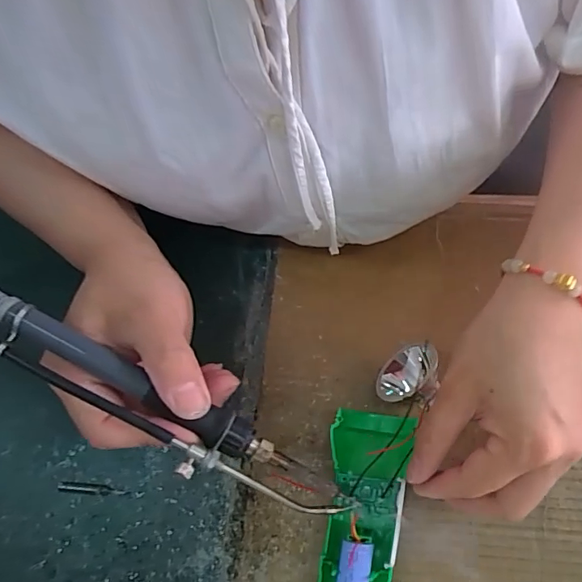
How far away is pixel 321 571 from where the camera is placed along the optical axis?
0.804ft

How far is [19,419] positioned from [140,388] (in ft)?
0.506

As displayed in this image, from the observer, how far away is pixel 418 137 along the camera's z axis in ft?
0.801

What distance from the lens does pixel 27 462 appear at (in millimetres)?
331

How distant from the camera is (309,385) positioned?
0.309m

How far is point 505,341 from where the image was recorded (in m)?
0.198

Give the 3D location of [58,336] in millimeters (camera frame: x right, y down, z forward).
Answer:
(-100, 25, 242)

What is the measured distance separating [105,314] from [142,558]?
0.514ft

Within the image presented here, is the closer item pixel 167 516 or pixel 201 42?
pixel 201 42

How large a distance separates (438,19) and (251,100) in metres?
0.082

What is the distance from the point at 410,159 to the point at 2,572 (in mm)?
335

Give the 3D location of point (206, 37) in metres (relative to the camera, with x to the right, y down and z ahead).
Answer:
(-0.028, -0.094, 0.222)

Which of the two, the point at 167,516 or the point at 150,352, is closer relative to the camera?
the point at 150,352

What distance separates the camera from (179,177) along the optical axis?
274mm

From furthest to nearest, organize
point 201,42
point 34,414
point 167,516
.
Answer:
point 34,414, point 167,516, point 201,42

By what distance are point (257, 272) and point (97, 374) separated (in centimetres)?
13.9

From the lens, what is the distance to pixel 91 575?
292 mm

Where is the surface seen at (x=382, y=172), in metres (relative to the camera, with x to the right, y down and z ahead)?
(0.050, -0.057, 0.258)

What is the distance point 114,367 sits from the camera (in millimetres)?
244

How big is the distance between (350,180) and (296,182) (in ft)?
0.091

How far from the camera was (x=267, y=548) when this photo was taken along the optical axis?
0.274 meters

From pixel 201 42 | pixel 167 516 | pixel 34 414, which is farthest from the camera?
pixel 34 414
